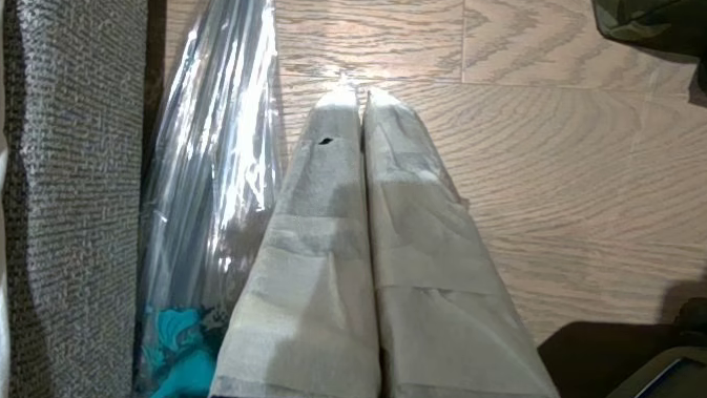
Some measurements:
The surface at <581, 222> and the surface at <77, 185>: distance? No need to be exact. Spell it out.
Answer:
Forty-five centimetres.
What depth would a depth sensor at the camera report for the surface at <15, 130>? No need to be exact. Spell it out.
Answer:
Twenty-nine centimetres.
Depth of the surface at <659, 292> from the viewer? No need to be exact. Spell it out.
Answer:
Sixty-four centimetres.
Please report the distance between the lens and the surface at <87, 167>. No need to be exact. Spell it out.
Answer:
Thirty-six centimetres.
